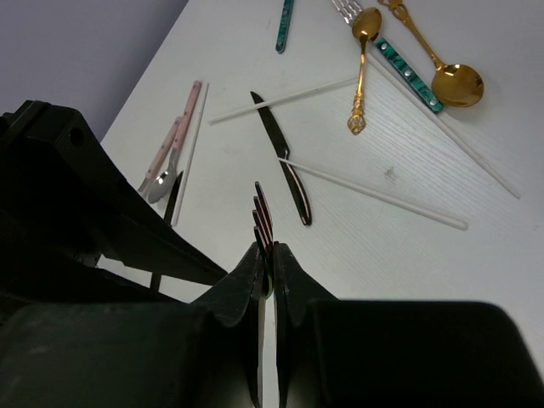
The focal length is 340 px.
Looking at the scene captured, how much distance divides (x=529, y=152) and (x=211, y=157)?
0.390 m

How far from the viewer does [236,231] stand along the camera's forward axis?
0.469 m

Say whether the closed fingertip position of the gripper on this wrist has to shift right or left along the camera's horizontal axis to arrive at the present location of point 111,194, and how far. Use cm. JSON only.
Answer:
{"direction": "left", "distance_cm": 7.2}

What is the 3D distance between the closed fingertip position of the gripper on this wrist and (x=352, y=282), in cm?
26.0

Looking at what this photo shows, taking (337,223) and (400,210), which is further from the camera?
(337,223)

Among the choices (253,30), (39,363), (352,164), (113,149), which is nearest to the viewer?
(39,363)

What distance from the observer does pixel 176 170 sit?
541 mm

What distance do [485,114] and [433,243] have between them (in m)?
0.142

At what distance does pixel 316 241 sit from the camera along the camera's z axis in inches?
16.11

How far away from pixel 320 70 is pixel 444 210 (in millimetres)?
233

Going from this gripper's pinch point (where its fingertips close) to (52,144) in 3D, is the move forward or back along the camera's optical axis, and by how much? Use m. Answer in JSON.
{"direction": "back", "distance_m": 0.022}

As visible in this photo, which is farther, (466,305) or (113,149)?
(113,149)

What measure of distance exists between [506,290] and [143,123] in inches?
22.89

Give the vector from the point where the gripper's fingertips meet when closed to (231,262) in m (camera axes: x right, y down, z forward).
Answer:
(-0.052, 0.062, 0.317)

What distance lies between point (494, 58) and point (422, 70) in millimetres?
68

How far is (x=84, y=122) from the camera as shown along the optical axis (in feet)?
0.464

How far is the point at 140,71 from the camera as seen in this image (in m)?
0.652

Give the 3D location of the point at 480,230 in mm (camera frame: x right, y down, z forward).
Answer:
(208, 28, 326)

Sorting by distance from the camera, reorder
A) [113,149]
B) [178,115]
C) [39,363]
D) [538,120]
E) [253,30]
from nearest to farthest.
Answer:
[39,363]
[538,120]
[253,30]
[178,115]
[113,149]

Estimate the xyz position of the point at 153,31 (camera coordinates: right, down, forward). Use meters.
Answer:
(-0.216, -0.318, 0.619)

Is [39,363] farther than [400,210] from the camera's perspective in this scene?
No

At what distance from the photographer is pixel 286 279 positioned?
3.86 inches

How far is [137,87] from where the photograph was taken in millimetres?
628

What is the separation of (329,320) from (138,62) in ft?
2.334

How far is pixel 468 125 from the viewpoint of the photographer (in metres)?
0.344

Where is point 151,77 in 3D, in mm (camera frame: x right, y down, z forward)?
(-215, -228, 609)

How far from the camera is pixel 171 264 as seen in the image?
0.608 ft
